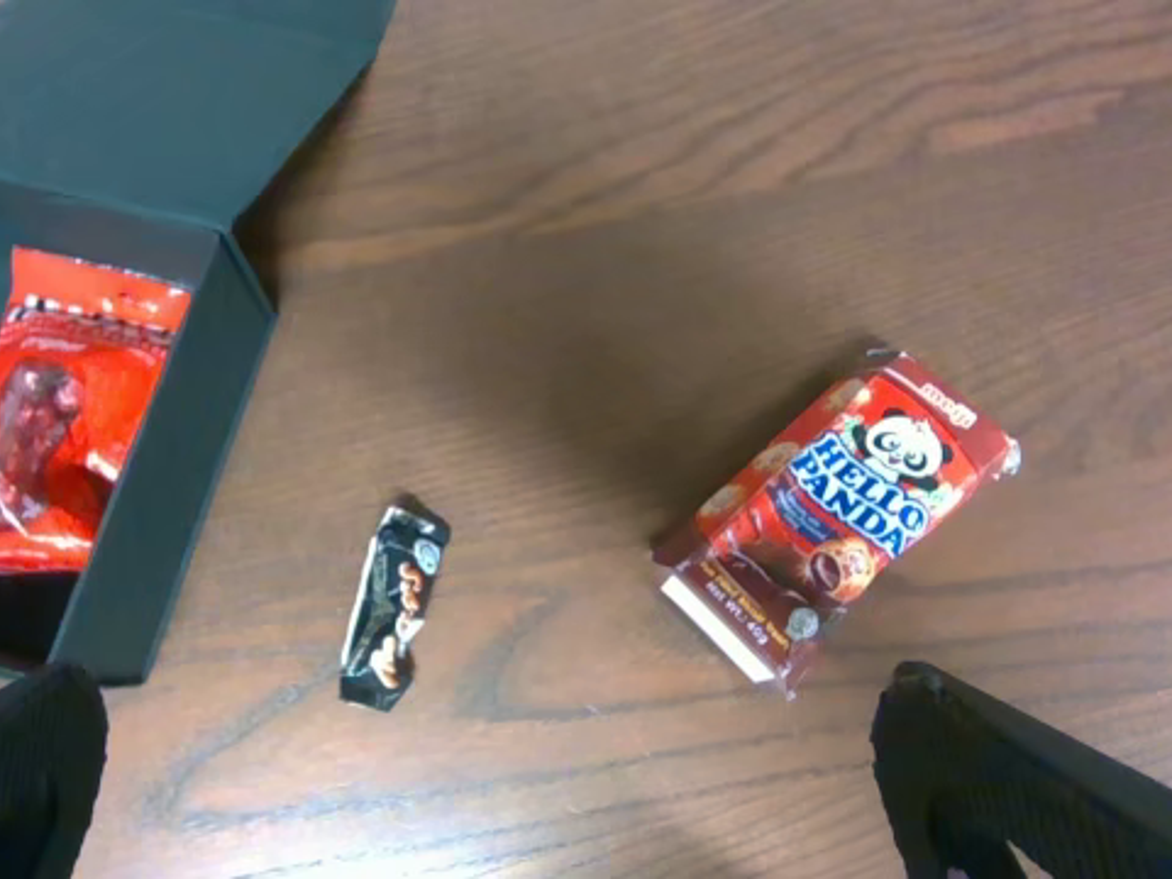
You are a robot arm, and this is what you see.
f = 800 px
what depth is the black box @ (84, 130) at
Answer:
~13.2 inches.
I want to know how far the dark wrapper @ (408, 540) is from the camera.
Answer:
~13.4 inches.
